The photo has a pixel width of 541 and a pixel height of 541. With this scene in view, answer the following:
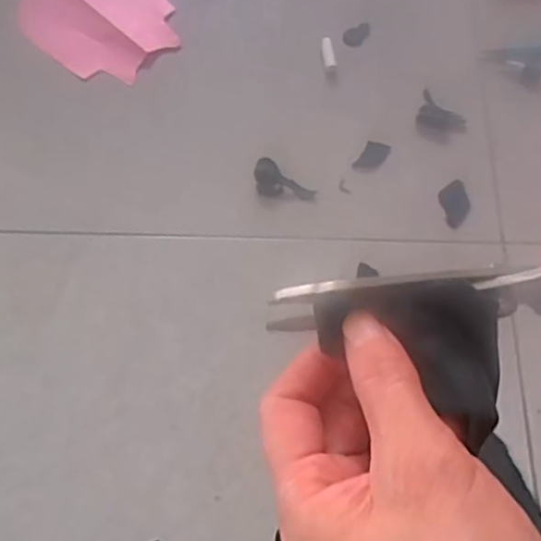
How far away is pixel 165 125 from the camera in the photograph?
1.626 feet

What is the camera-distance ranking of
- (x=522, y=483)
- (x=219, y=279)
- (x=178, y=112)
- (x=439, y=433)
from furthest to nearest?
(x=178, y=112), (x=219, y=279), (x=522, y=483), (x=439, y=433)

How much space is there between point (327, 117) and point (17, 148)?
23.6 cm

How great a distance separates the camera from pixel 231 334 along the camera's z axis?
1.411 ft

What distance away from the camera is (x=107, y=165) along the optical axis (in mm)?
484

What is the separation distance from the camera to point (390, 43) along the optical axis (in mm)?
531

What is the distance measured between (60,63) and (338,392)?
0.396 m

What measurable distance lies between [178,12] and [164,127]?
0.359ft

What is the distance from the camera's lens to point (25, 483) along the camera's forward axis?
0.399m

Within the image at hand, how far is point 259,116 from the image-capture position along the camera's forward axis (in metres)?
0.498

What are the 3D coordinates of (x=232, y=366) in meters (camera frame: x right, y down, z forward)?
(-0.024, 0.062, 0.423)

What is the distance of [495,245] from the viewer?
461 mm

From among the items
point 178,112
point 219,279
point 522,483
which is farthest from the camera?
point 178,112

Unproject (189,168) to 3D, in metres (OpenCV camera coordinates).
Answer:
(-0.060, -0.075, 0.483)

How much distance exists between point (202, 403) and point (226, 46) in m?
0.284

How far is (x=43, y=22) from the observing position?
52.2 centimetres

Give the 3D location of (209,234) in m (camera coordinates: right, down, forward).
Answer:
(-0.043, -0.025, 0.462)

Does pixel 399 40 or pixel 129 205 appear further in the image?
pixel 399 40

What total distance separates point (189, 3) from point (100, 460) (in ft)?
1.192

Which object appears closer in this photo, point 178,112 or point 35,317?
point 35,317

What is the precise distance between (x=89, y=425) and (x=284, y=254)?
0.169 m

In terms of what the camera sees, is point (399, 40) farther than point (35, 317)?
Yes

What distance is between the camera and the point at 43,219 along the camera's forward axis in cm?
46.7
